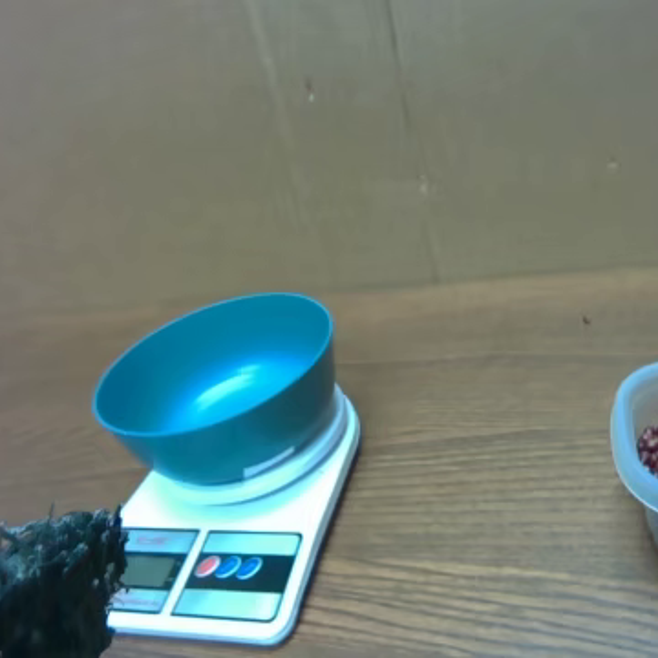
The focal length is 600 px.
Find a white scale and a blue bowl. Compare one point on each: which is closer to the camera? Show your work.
White scale: at (223, 540), depth ~ 37.0 cm
Blue bowl: at (216, 393), depth ~ 47.6 cm
Compare the depths: 37.0 < 47.6
Closer: white scale
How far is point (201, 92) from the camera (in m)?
0.629
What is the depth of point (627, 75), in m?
0.528
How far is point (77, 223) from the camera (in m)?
0.756
